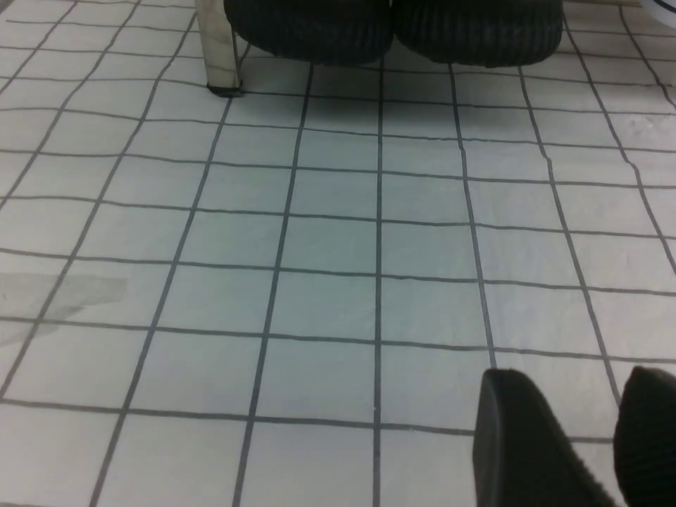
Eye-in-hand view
> Could you check if the surface at (86, 72) is closer to the camera than 70 centimeters? Answer yes or no.
Yes
> Give me the range from the camera to the surface at (391, 106). A rough figure will do.
48 centimeters
> What's the camera depth reading for the surface at (11, 146)? A rough figure will do.
43 centimeters
